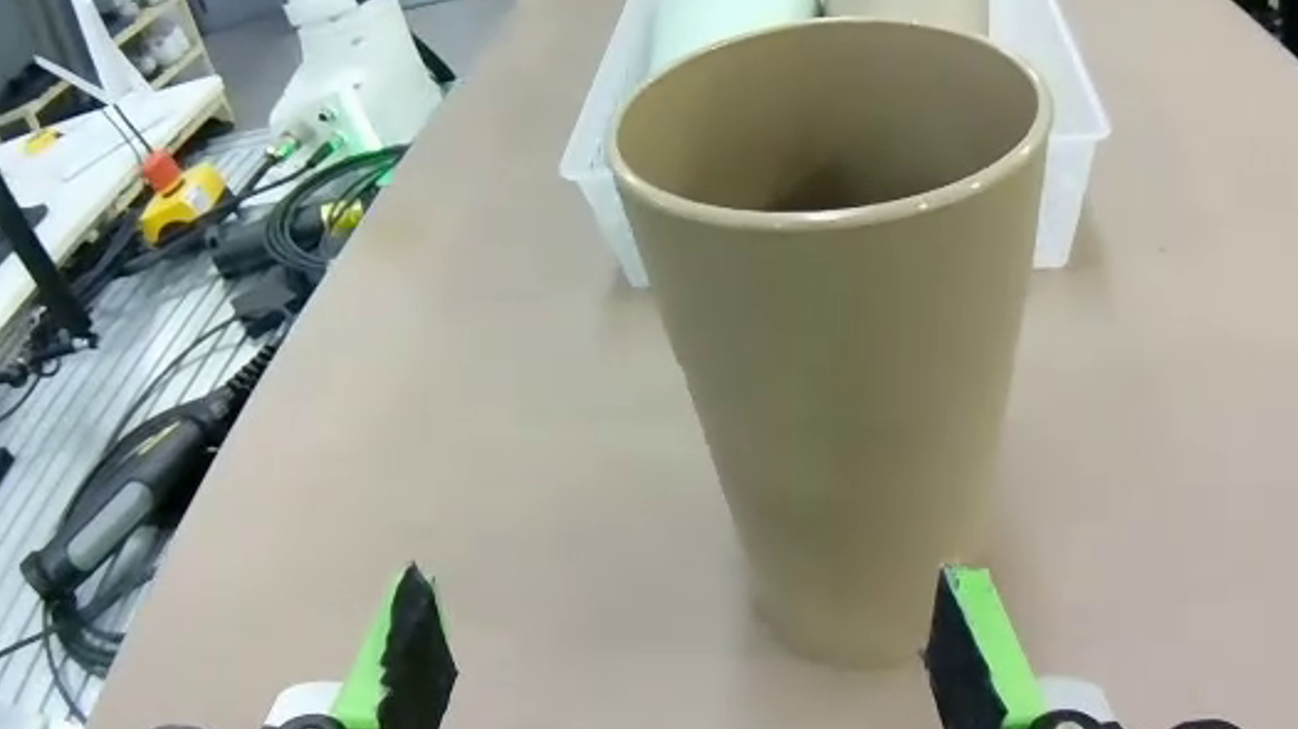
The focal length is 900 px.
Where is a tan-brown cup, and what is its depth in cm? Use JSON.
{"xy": [829, 181], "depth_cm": 22.1}
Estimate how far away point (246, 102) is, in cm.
338.9
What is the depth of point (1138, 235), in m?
0.364
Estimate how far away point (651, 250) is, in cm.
16.1
